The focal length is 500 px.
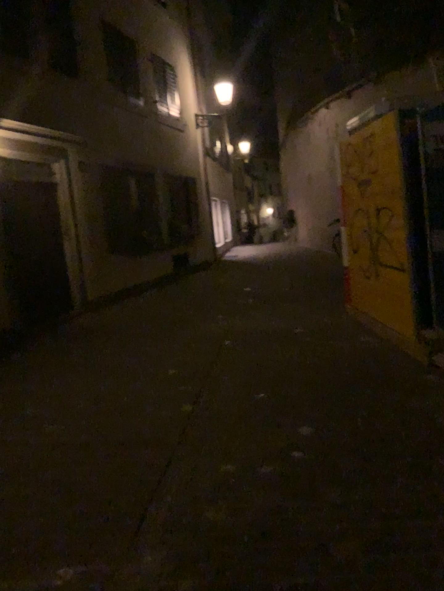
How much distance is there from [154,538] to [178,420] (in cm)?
139

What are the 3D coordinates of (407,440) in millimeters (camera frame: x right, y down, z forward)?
(1121, 917, 3002)

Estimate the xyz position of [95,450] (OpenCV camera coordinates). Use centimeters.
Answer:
(-86, 110, 338)

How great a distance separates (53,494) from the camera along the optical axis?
288cm

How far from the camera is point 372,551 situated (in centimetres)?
211

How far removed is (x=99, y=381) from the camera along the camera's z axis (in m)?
4.82

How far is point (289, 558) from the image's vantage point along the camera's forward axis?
2.13 meters

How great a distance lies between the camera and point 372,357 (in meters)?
4.65

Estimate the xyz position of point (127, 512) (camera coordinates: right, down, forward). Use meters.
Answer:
(-0.50, 1.19, 2.64)

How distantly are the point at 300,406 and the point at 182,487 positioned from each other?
1.27m

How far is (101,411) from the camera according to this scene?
4062mm

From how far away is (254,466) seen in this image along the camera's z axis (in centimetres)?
295

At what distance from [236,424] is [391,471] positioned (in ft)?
3.94

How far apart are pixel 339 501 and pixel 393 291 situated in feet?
9.33

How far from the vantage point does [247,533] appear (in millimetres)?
2342

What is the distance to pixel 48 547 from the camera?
2410mm

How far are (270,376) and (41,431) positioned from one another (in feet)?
6.56
